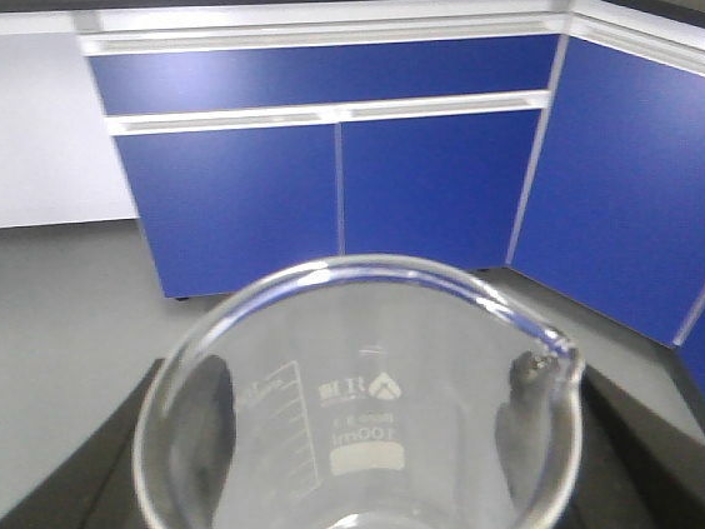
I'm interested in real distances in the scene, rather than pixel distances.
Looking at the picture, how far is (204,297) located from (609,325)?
95.2cm

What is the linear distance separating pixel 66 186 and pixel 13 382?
0.490 meters

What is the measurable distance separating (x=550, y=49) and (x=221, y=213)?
682 millimetres

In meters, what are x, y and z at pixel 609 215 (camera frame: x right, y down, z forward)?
(0.503, -0.096, 1.200)

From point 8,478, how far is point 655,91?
1.324 m

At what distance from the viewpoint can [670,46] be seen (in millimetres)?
945

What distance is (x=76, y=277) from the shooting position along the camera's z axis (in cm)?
153.5

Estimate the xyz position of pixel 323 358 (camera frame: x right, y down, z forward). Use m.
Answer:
(-0.006, 0.019, 0.125)

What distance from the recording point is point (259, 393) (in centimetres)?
12.2

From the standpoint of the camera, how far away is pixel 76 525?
7.5cm

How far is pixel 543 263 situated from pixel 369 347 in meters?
1.331

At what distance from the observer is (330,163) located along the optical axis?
46.20 inches

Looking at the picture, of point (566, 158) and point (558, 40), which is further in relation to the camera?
point (566, 158)

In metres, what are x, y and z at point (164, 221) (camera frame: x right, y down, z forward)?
(-0.367, -0.084, 1.222)

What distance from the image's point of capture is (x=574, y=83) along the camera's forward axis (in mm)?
1080

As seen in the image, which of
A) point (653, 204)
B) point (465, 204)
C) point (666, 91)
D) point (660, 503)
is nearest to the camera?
point (660, 503)

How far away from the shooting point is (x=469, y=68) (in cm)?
106.7

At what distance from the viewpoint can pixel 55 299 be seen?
1.482 metres

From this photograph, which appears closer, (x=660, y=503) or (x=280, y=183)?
(x=660, y=503)

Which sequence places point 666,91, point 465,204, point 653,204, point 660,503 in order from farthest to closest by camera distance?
point 465,204, point 653,204, point 666,91, point 660,503

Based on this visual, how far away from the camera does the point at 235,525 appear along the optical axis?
0.117 meters

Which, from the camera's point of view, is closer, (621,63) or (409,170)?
(621,63)

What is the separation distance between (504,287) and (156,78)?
0.941m
